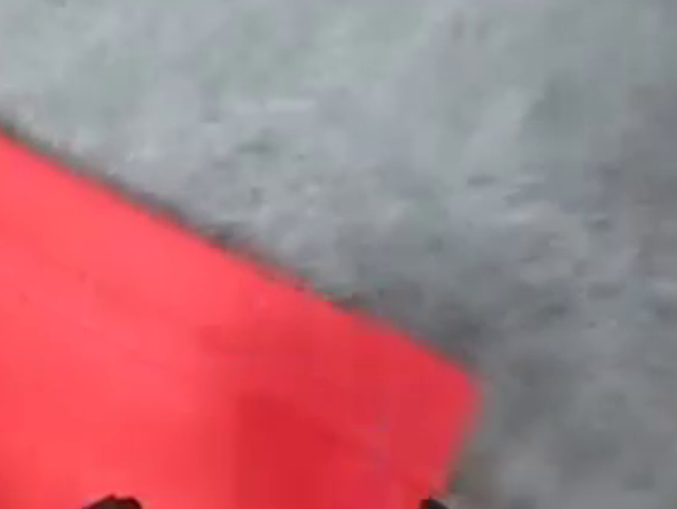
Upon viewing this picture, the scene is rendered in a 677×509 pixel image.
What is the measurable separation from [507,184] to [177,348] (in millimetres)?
53

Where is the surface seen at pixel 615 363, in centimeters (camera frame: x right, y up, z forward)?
(4.0, -1.6, 16.5)

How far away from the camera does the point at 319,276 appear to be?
6.29 inches

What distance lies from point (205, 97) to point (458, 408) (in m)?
0.058

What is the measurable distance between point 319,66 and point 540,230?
0.039 m

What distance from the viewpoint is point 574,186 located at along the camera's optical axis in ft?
0.536

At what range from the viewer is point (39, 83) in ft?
0.507

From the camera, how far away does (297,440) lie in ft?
0.530

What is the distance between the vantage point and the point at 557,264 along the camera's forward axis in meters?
0.163

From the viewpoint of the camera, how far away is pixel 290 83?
0.158m

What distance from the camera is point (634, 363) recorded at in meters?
0.165

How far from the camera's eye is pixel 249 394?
16.1 centimetres

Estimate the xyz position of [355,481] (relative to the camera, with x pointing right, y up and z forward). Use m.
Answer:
(0.003, -0.034, 0.162)

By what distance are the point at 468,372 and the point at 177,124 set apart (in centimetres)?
5.5

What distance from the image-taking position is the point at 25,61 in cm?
15.4

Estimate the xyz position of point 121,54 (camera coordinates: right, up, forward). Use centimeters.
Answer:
(-3.1, 2.8, 15.5)

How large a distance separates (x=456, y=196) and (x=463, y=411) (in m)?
0.031
